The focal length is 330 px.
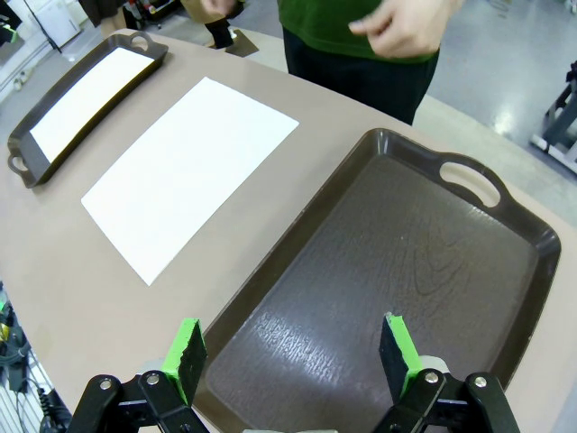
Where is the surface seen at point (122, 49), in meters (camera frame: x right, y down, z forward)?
(-0.411, -0.433, 0.638)

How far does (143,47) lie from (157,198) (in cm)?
44.9

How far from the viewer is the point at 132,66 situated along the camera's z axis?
58.7 cm

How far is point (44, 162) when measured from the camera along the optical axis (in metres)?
0.510

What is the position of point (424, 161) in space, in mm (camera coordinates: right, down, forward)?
(165, -80, 372)

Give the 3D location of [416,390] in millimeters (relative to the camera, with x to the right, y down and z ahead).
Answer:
(39, 51, 87)

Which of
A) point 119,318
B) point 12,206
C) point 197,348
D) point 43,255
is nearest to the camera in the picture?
point 197,348

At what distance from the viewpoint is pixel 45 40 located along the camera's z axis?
2.693 m

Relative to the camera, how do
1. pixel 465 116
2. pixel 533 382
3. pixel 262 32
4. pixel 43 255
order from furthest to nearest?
pixel 262 32 → pixel 465 116 → pixel 43 255 → pixel 533 382

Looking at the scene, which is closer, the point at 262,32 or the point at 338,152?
the point at 338,152

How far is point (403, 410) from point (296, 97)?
460 mm

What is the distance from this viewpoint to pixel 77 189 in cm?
46.5

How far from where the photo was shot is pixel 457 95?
1617mm

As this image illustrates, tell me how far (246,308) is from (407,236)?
191 millimetres

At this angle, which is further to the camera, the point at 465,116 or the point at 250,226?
the point at 465,116

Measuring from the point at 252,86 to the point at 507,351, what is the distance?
0.512 meters

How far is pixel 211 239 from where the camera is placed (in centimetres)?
38.7

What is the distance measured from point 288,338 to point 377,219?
0.537 ft

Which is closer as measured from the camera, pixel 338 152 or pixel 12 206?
pixel 338 152

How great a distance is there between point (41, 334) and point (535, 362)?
65.6 cm

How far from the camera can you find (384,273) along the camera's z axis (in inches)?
13.14

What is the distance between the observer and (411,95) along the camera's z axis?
2.056ft

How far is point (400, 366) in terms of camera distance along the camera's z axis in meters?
0.108
